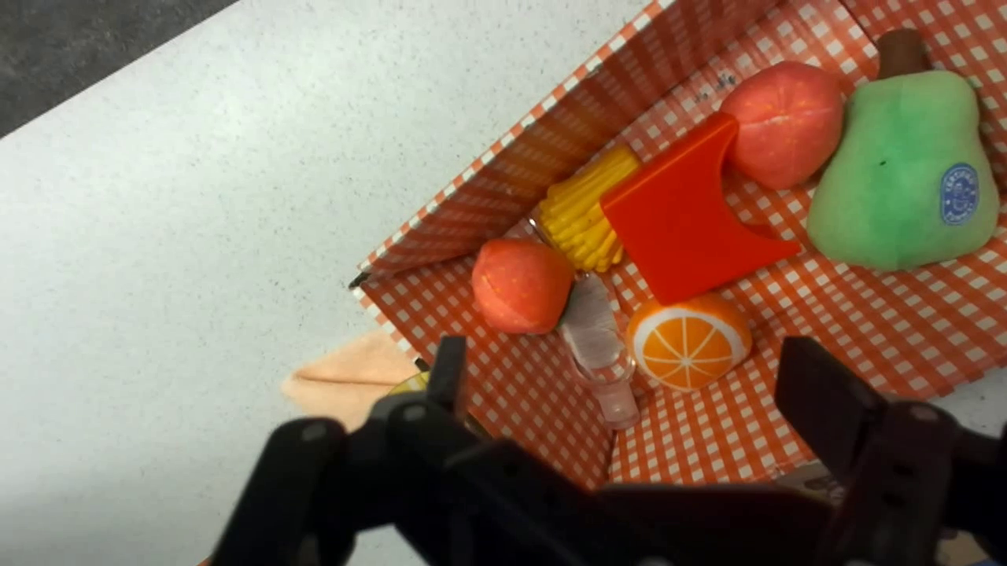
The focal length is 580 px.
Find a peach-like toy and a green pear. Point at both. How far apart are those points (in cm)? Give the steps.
Peach-like toy: pixel (783, 124), depth ≈ 23.6 cm
Green pear: pixel (901, 173), depth ≈ 22.3 cm
Difference across the image ≈ 4.5 cm
Depth difference = 23.6 - 22.3 = 1.3 cm
Total distance = √(difference across the image² + depth difference²) = √(4.5² + 1.3²) = 4.7 cm
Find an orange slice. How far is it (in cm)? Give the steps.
Position in the image: (687, 347)
Edge pixels: (629, 350), (751, 337)
Size in the image = √((751 - 629)² + (350 - 337)²) = 123 px
True size ≈ 5.9 cm
Depth = focal length · true size / size in the image = 580 · 5.9 / 123 = 27.8 cm
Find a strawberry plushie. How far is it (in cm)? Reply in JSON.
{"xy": [523, 284], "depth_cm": 27.0}
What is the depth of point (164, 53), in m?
0.36
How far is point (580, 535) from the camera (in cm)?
7.6
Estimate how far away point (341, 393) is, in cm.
38.0
